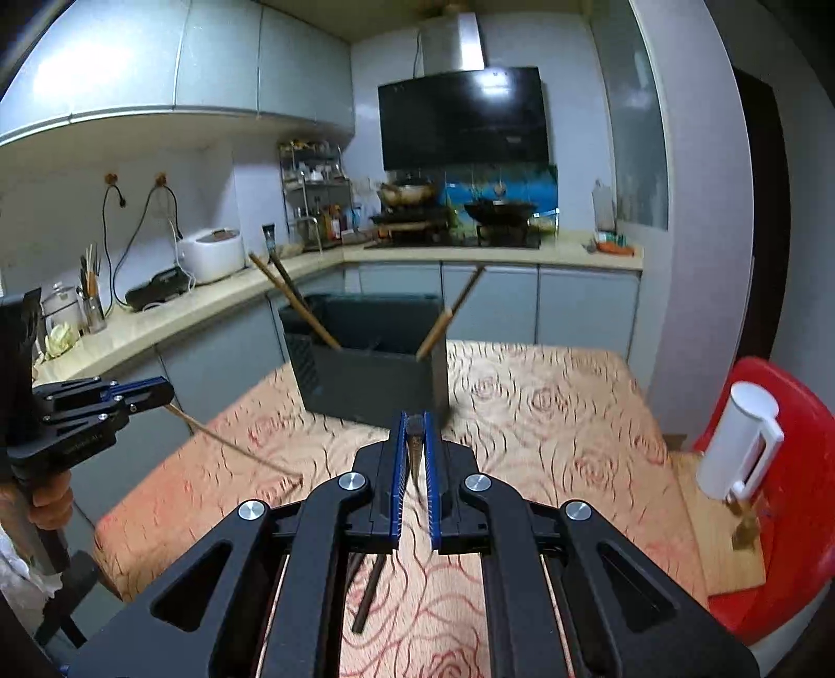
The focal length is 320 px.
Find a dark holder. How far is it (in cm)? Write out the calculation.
Pixel: (366, 382)
Opposite edges: (360, 294), (367, 423)
Size in the image = √((367 - 360)² + (423 - 294)²) = 129 px
Actual size ≈ 17.2 cm
Distance = focal length · actual size / size in the image = 320 · 17.2 / 129 = 42.7 cm
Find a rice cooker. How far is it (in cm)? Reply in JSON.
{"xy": [210, 255], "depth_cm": 102.3}
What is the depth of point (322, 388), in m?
0.430
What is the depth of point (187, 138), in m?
0.909
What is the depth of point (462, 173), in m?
1.514
